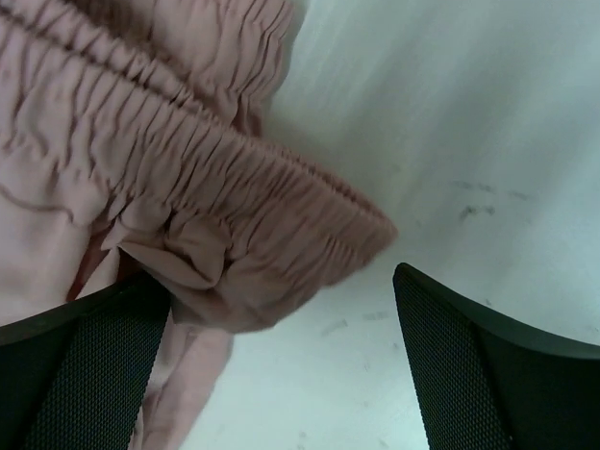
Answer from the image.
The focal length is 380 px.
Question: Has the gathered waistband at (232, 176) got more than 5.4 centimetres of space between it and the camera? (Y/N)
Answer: Y

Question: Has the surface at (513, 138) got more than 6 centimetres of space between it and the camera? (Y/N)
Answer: Y

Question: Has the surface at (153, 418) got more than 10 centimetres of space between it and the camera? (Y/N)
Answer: Y

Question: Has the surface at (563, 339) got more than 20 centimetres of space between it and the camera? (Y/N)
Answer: N

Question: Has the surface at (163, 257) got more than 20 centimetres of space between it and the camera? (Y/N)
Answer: N

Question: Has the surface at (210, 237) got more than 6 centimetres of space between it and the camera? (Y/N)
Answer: Y

